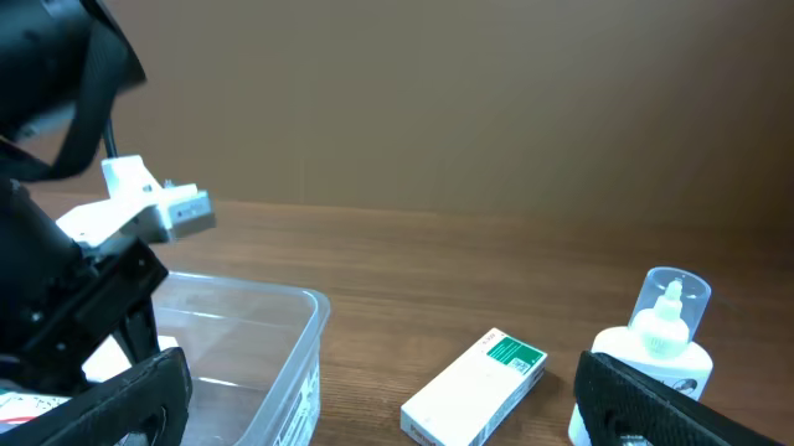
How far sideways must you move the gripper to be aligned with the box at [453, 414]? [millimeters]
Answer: right 40 mm
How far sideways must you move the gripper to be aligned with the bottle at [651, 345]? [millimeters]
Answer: right 144 mm
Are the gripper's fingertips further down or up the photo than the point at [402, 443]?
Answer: up
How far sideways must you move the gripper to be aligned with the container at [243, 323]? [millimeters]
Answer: left 115 mm
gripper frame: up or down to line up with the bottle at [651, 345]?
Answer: down
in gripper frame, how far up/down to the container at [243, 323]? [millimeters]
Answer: down 127 mm
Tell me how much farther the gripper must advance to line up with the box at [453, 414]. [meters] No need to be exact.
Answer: 0.12 m
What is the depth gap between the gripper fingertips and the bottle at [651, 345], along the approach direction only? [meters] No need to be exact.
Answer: 0.10 m
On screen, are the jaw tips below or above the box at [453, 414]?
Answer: above
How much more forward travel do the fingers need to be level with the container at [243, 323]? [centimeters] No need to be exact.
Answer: 17 cm
